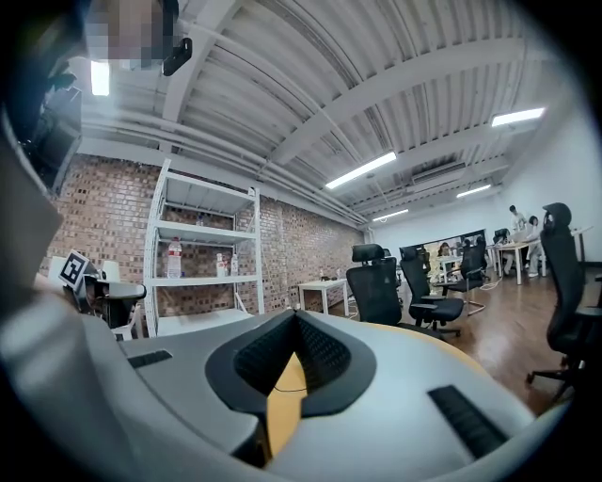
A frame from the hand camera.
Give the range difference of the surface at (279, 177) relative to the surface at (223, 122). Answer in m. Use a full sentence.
Along the viewing axis, the surface at (279, 177) lies beyond the surface at (223, 122) by 0.73 m.
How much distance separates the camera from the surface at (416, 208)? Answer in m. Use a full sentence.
The distance between the lens and the surface at (416, 208) is 3.36 m.
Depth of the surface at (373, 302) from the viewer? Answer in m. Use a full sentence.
From the viewpoint of this photo, the surface at (373, 302) is 1.05 m away.
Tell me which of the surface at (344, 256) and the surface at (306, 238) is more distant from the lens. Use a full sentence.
Of the pair the surface at (344, 256) and the surface at (306, 238), the one farther out is the surface at (344, 256).
